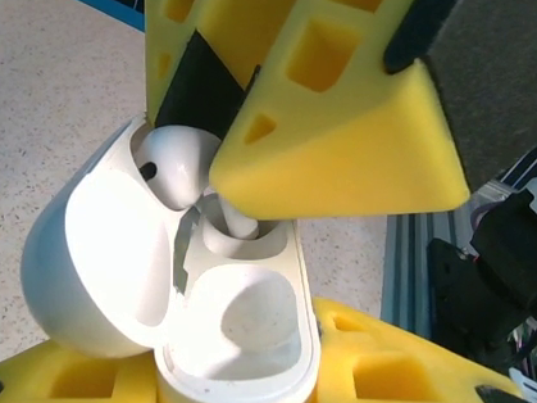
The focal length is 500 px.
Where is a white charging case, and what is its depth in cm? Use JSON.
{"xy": [128, 275], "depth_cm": 6.4}
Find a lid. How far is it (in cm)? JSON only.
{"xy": [119, 230], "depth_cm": 6.8}
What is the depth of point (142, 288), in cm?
6.5
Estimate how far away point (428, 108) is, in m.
0.065
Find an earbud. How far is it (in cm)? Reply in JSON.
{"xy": [173, 157], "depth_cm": 8.5}
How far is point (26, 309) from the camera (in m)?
0.343
